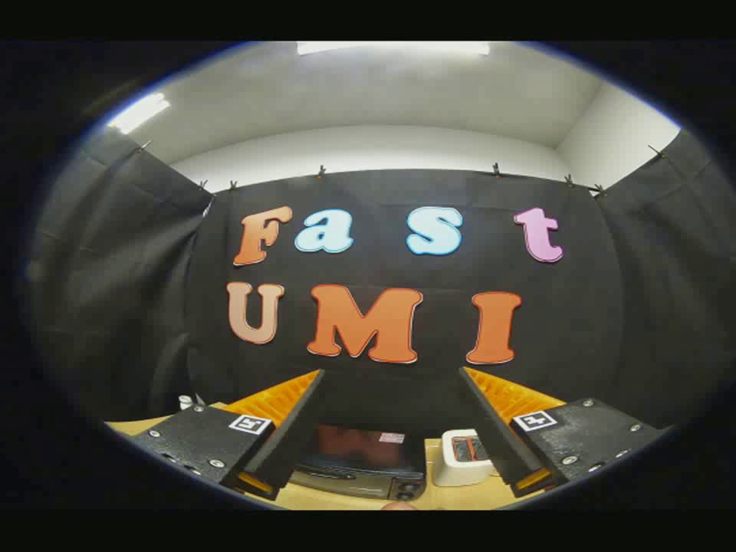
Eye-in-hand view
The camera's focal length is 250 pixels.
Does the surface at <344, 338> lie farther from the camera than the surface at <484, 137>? No.
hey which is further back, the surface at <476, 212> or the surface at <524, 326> surface at <476, 212>
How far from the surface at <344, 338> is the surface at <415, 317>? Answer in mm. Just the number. 217
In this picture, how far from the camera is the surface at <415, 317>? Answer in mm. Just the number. 674
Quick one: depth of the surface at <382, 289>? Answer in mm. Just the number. 711
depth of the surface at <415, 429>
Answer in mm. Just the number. 601
